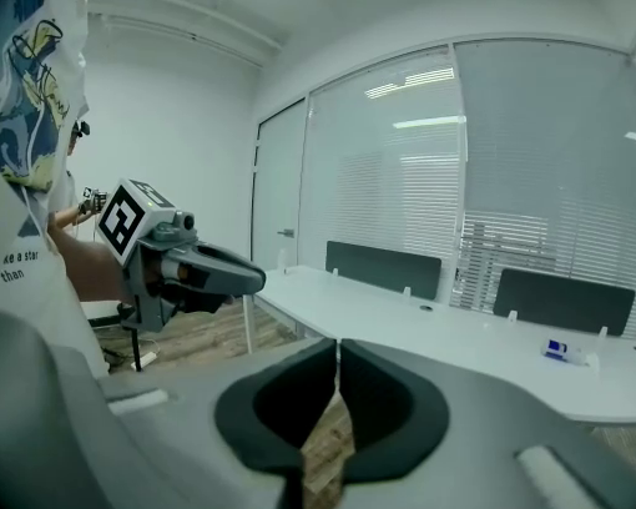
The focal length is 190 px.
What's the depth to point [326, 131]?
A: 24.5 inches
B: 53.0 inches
B
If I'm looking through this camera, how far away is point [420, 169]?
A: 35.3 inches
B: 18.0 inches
A
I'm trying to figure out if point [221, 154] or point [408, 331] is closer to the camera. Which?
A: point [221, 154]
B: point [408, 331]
B
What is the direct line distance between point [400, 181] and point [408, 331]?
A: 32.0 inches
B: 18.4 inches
A
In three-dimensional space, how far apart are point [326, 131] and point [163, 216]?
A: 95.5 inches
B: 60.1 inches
B
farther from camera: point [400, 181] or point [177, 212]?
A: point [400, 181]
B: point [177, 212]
A
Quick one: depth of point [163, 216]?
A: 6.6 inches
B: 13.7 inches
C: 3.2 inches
A
